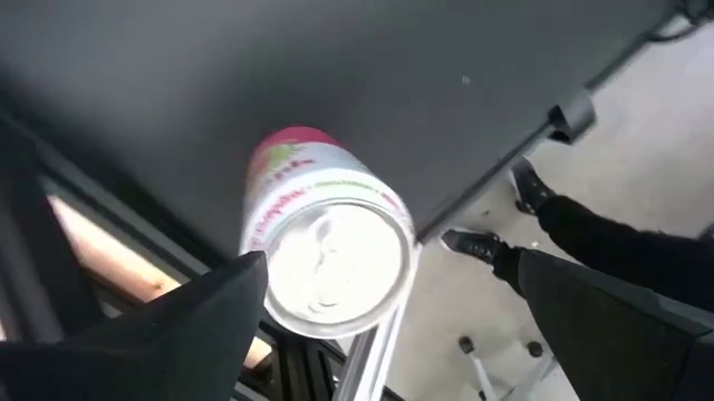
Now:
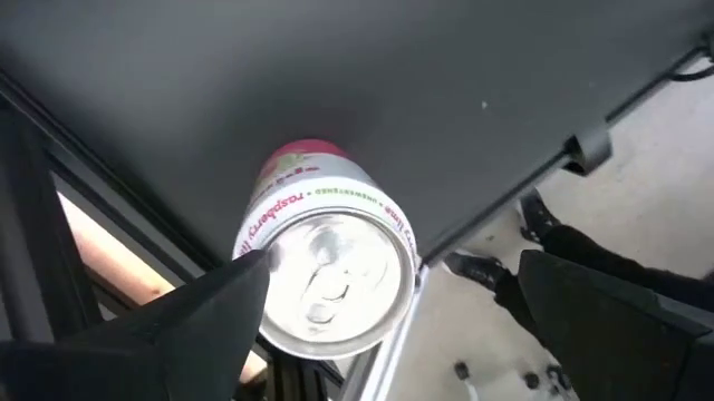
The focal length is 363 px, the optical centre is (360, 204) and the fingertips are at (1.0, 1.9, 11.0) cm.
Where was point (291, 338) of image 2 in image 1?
[300, 320]
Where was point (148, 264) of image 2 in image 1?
[149, 261]
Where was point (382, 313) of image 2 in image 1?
[384, 294]
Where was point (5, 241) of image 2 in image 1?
[5, 245]
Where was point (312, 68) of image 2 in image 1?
[294, 55]
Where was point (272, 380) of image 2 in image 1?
[278, 364]
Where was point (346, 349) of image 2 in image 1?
[350, 328]
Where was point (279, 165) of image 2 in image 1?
[272, 157]
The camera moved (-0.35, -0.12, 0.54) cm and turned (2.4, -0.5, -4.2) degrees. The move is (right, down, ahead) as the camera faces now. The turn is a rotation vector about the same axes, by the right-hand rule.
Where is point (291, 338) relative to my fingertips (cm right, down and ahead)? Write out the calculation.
Match in image 1: (300, 320)
Lens distortion: small
Corrected for the turn = (300, 320) rotated by (-2.4, 0.5, 4.2) degrees = (293, 332)
Disparity in y = 332 - 338 = -6 px, too small to triangulate
Estimated depth ~ 13.0 cm
Right of the camera = (x - centre x) * depth / focal length = (291 - 360) * 13.0 / 363 = -2.5 cm
Down from the camera = (y - centre y) * depth / focal length = (338 - 204) * 13.0 / 363 = 4.8 cm
Offset = (right, down, depth) - fingertips = (-2.5, 4.8, 13.0) - (1.0, 1.9, 11.0) = (-3.5, 2.9, 2.0) cm
Would the fingertips close on that exact spot? no
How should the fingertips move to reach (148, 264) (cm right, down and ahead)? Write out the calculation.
Match in image 1: (149, 261)
Lens distortion: small
Corrected for the turn = (149, 261) rotated by (-2.4, 0.5, 4.2) degrees = (148, 261)
Disparity in y = 261 - 264 = -3 px, too small to triangulate
Estimated depth ~ 21.7 cm
Right of the camera = (x - centre x) * depth / focal length = (148 - 360) * 21.7 / 363 = -12.7 cm
Down from the camera = (y - centre y) * depth / focal length = (264 - 204) * 21.7 / 363 = 3.6 cm
Offset = (right, down, depth) - fingertips = (-12.7, 3.6, 21.7) - (1.0, 1.9, 11.0) = (-13.7, 1.7, 10.7) cm
Would the fingertips close on that exact spot? no
